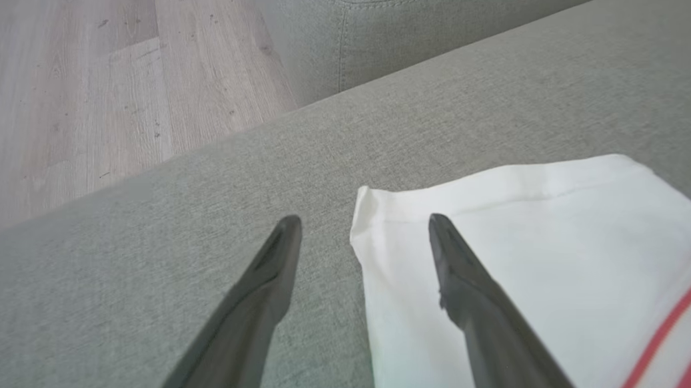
depth of the surface at <599, 329>	4.2 inches.
depth reading for the surface at <373, 195>	6.1 inches.
the surface at <400, 325> vs the surface at <114, 159> nearer	The surface at <400, 325>.
measured depth of the surface at <530, 2>	12.6 inches.
real distance the surface at <114, 159> to the surface at <322, 360>	28.7 inches.
the surface at <322, 360> z-depth	4.8 inches.
viewer distance to the surface at <604, 356>	4.1 inches.
